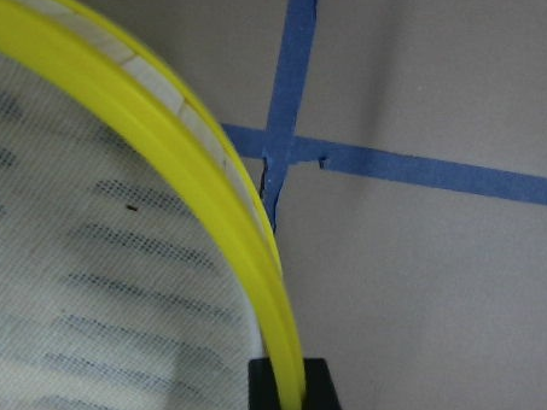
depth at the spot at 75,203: 0.145m
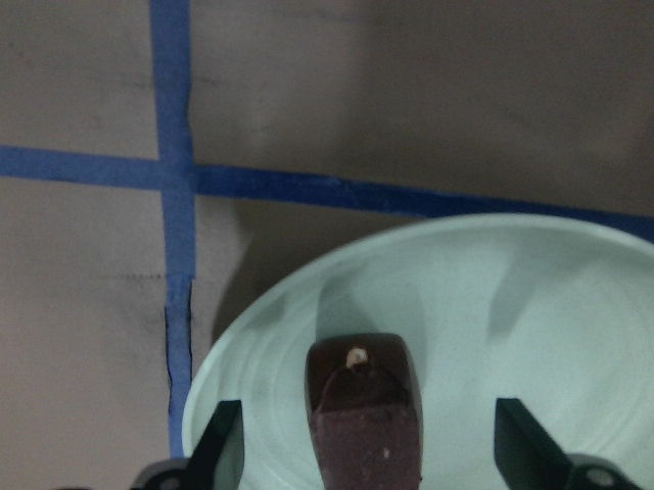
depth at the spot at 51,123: 0.133m
